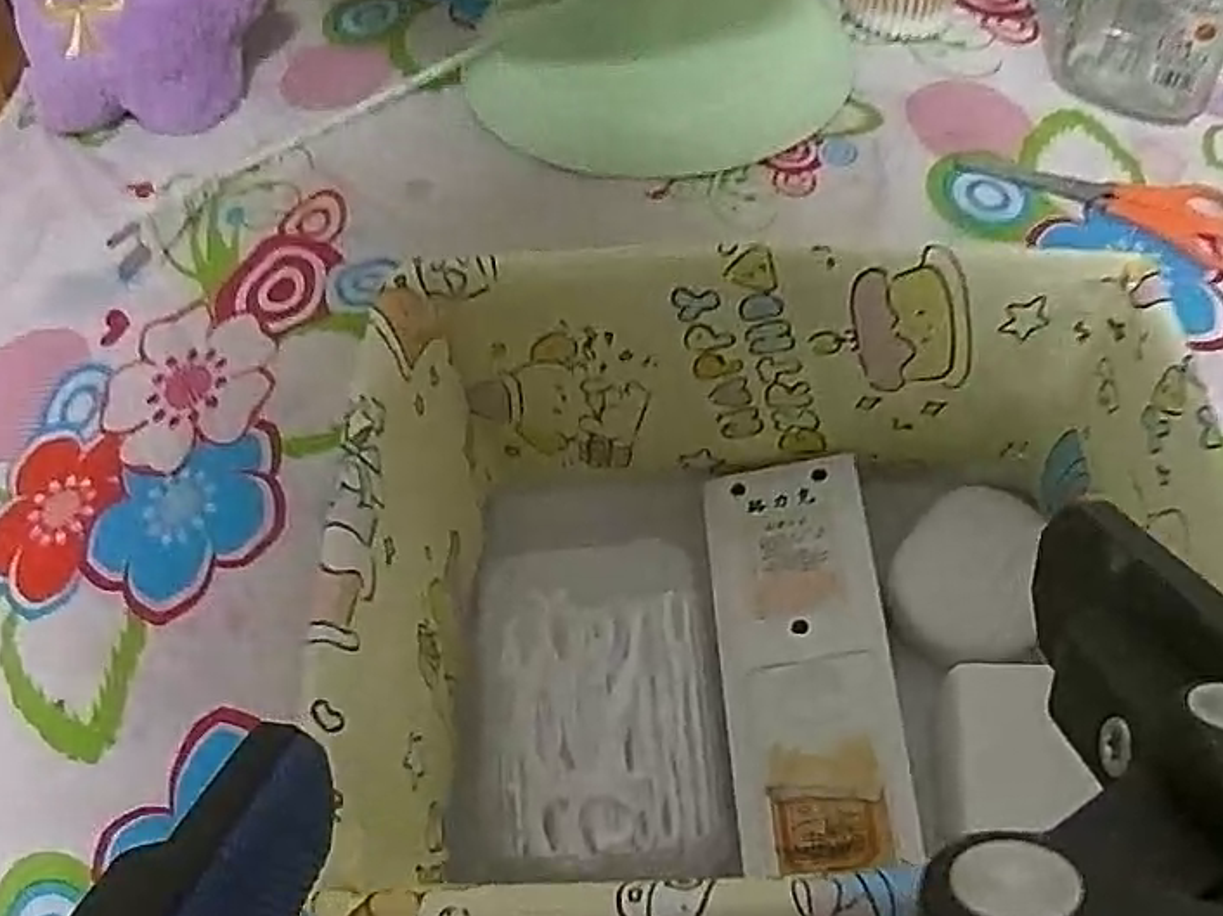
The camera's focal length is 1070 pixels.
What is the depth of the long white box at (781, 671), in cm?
27.1
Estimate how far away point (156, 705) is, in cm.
27.9
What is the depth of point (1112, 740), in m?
0.08
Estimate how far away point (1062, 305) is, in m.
0.27
